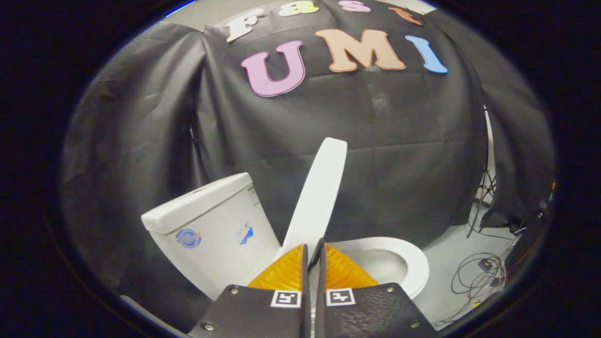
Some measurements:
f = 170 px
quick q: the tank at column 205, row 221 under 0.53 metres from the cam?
yes
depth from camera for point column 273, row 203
0.860 metres
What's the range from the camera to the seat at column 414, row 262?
0.305 metres
